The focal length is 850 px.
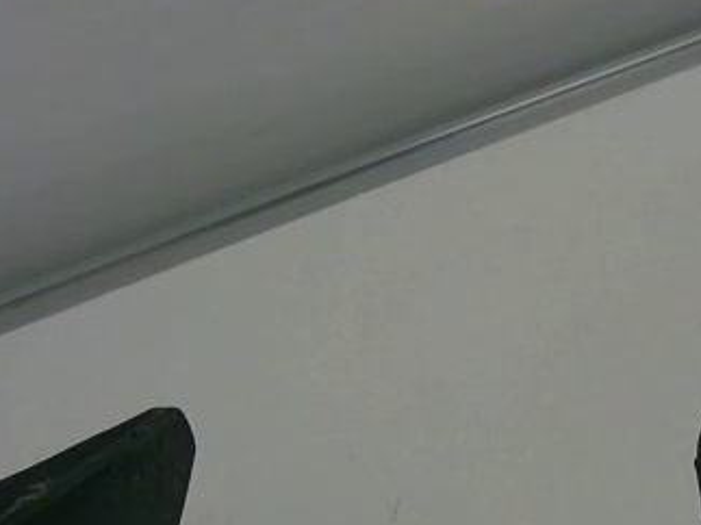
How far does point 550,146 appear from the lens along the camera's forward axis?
52.8 cm

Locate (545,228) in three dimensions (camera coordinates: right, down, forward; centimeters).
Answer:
(11.2, -1.9, 48.2)

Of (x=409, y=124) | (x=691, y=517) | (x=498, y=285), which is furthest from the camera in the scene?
(x=409, y=124)

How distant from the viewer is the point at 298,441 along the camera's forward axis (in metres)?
0.435

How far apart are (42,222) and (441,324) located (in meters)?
0.288

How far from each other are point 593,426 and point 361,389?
0.405ft

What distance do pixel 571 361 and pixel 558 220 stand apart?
0.100 metres

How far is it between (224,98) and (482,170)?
170 mm

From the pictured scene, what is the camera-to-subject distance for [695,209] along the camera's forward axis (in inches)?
18.06

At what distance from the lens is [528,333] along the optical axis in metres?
0.437

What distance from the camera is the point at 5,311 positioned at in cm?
58.9

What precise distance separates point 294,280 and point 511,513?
202mm

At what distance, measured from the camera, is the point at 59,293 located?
586mm

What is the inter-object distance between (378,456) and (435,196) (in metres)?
0.180

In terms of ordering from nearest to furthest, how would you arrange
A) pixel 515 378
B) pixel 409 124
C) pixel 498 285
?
pixel 515 378, pixel 498 285, pixel 409 124

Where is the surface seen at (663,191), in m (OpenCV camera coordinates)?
(0.180, -0.041, 0.475)

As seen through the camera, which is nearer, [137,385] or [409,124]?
[137,385]

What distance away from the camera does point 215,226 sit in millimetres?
586

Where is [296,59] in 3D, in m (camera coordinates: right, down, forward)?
(-0.032, -0.126, 0.555)

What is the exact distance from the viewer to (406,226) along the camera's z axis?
1.691ft

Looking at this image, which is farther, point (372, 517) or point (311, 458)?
point (311, 458)

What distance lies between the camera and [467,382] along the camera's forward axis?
16.81 inches
